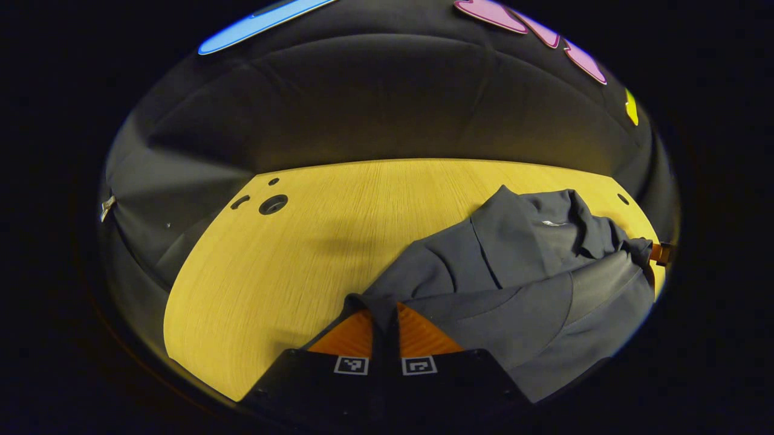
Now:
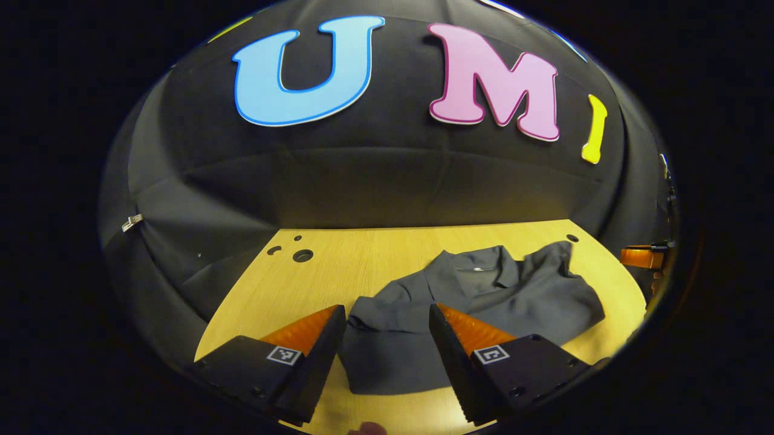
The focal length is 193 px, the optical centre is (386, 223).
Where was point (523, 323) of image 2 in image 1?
[606, 318]
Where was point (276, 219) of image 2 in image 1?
[250, 163]
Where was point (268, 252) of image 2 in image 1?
[233, 206]
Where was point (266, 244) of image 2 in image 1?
[235, 196]
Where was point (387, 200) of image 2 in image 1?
[401, 112]
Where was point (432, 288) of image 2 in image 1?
[489, 257]
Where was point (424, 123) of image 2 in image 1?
[449, 15]
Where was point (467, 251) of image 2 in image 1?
[528, 192]
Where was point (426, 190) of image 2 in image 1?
[462, 98]
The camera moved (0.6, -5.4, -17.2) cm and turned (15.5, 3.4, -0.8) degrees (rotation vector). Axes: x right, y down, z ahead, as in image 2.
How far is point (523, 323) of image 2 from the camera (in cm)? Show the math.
In image 1: (606, 318)
Lens distortion: too large to triangulate
Depth ≈ 21.2 cm
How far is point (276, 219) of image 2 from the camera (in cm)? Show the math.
In image 1: (250, 163)
Lens distortion: too large to triangulate
Depth ≈ 48.5 cm
